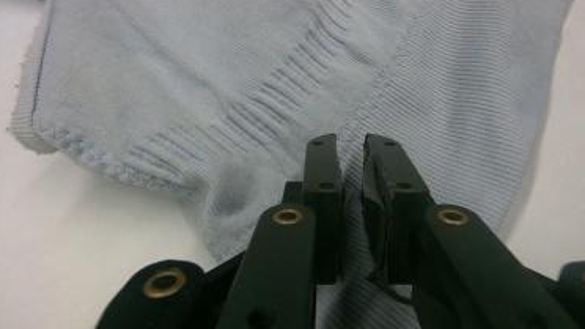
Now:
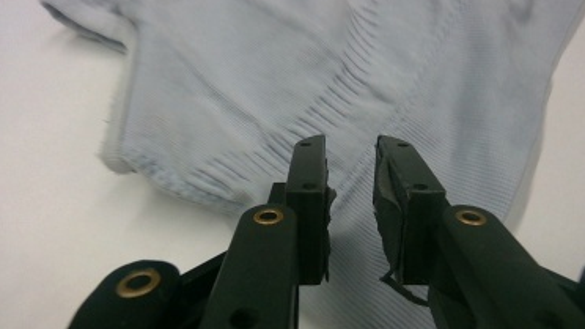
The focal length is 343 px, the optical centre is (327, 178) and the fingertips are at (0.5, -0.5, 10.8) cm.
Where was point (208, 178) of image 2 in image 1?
[151, 158]
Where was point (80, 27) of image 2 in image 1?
out of view
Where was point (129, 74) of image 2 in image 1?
[45, 25]
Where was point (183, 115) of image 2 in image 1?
[117, 79]
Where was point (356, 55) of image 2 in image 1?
[332, 7]
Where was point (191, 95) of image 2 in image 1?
[127, 53]
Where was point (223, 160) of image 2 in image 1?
[170, 135]
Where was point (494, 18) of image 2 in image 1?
out of view
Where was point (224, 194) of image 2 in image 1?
[171, 177]
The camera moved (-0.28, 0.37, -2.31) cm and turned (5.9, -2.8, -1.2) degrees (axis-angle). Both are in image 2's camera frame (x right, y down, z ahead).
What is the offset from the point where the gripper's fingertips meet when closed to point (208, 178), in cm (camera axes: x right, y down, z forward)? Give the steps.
In image 1: (151, 158)
Lens distortion: small
Corrected for the turn = (151, 158) rotated by (-5.9, 2.8, 1.2) degrees = (172, 190)
Parallax in x = 172 - 208 = -36 px
Pixels from centre = 172 - 327 = -155 px
Depth = (focal length · move right - pixels from centre · move ahead) / parallax = (343 · (-0.28) - (-155) · (-2.31)) / (-36) = (-96.04 - 358.05) / (-36) = -454.09 / (-36) = 12.6 cm
Right of the camera = (x - centre x) · depth / focal length = (208 - 327) · 12.6 / 343 = -4.4 cm
Down from the camera = (y - centre y) · depth / focal length = (178 - 178) · 12.6 / 343 = 0.0 cm
From the fingertips = (right, down, depth) - fingertips = (-4.4, 0.0, 12.6) - (0.5, -0.5, 10.8) = (-4.9, 0.5, 1.8) cm
Is that point where the fingertips would close? no
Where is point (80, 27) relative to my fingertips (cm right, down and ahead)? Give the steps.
In image 1: out of view, so can't triangulate
Estimated depth ≈ 20.6 cm
Right of the camera ≈ -15.0 cm
Down from the camera ≈ -9.2 cm
From the fingertips = (right, down, depth) - fingertips = (-15.0, -9.2, 20.6) - (0.5, -0.5, 10.8) = (-15.5, -8.7, 9.8) cm
Is that point where the fingertips would close? no
